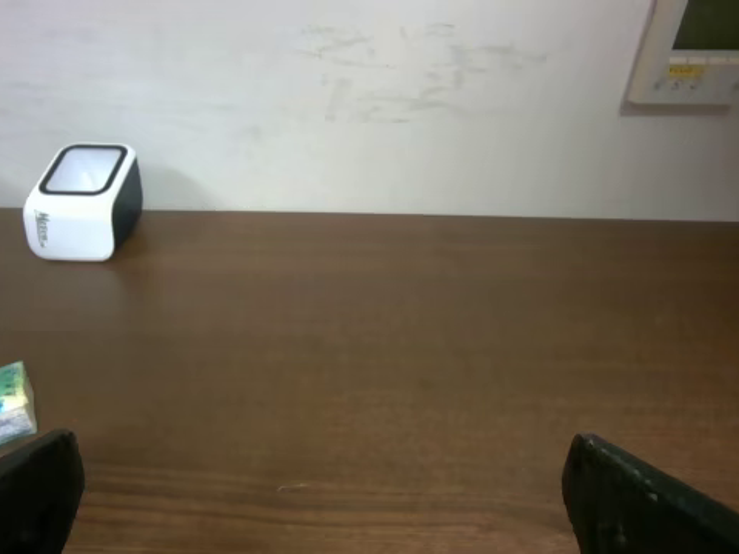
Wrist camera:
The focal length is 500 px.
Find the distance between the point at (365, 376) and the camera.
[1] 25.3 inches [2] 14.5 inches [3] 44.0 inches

[2] 14.5 inches

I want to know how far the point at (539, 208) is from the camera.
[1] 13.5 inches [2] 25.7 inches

[2] 25.7 inches

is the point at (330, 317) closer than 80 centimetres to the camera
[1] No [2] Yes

[2] Yes

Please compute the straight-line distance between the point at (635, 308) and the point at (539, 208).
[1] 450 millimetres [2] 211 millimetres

[2] 211 millimetres

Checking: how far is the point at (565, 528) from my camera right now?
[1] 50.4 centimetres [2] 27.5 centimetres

[2] 27.5 centimetres

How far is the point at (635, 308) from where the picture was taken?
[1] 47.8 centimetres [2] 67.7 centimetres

[1] 47.8 centimetres

